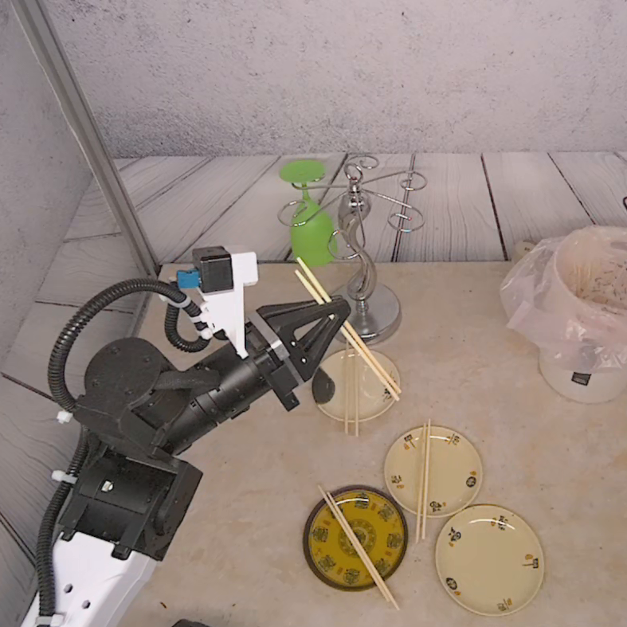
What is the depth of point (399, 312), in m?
1.14
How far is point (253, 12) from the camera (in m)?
0.89
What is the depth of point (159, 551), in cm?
48.1
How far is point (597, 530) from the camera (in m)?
0.89
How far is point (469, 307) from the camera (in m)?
1.18
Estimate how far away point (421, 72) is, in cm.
96.7
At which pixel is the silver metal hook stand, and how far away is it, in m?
(359, 178), 0.910 m
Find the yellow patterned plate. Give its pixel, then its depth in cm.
(378, 525), 88.6 cm
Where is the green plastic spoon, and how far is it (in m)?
(313, 225), 1.036 m
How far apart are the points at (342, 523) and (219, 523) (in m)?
0.19
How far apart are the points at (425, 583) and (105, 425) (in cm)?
56.3
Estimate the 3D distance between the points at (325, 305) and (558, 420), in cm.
60.4
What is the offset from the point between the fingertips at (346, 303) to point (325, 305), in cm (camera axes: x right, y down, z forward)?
-1.7, 0.2, -1.7
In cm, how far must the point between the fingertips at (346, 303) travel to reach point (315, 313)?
3.5
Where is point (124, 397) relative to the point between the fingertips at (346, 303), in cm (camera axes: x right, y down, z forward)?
-14.5, 6.8, -13.7
